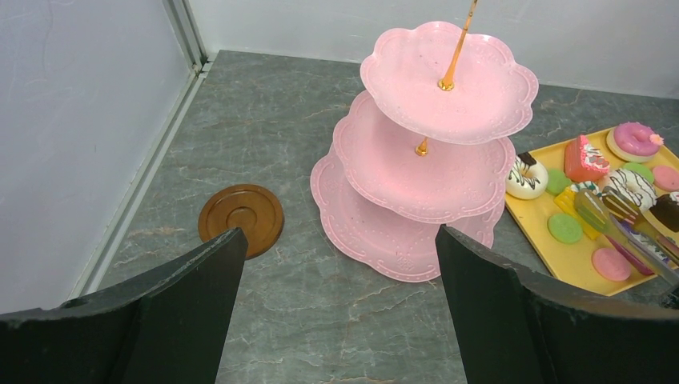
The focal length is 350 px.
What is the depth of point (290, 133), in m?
0.55
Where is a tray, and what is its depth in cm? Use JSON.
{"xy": [567, 259], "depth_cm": 44.7}
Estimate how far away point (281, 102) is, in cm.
58.5
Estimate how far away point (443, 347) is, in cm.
38.7
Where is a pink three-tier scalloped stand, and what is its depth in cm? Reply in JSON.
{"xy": [390, 192], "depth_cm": 36.7}
